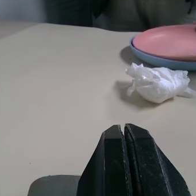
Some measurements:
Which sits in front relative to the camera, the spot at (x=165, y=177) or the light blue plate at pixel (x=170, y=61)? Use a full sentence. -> Of the spot at (x=165, y=177) and the light blue plate at pixel (x=170, y=61), the one in front from the camera's view is the spot at (x=165, y=177).
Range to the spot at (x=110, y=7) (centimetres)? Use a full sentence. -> From the lens, the spot at (x=110, y=7) is about 84.0 centimetres away.
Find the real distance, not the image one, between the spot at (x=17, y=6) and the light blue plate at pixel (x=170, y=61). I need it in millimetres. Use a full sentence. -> The Euclidean distance from the spot at (x=17, y=6) to the light blue plate at pixel (x=170, y=61) measures 732 millimetres.
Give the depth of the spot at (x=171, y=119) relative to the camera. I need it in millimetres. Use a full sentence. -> The z-distance from the camera to the spot at (x=171, y=119) is 277 millimetres.
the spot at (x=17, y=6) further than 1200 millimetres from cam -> no
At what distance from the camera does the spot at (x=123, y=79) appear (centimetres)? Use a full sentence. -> From where the picture was taken, the spot at (x=123, y=79) is about 36.9 centimetres away.
